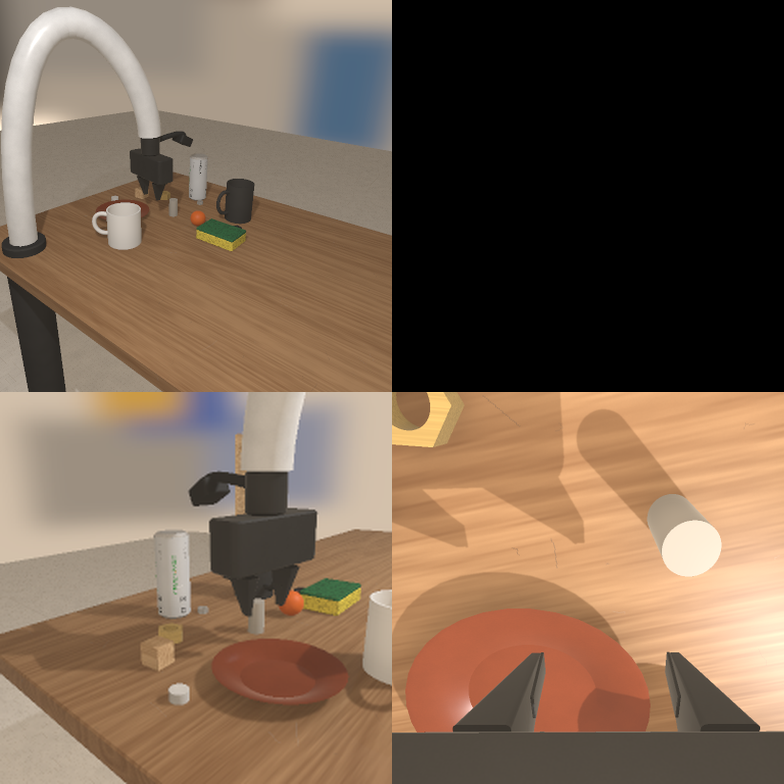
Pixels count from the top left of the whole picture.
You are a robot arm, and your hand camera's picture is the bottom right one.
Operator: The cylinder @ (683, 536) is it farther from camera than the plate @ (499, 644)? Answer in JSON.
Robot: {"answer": false}
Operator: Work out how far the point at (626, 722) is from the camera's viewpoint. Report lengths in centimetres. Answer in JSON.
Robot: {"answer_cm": 22.7}
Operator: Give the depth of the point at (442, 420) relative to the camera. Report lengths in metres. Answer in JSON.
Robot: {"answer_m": 0.152}
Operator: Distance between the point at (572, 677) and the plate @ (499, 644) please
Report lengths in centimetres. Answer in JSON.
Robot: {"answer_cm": 4.8}
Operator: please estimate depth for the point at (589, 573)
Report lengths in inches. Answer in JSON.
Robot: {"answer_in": 7.8}
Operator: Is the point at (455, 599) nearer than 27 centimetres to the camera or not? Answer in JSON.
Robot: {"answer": true}
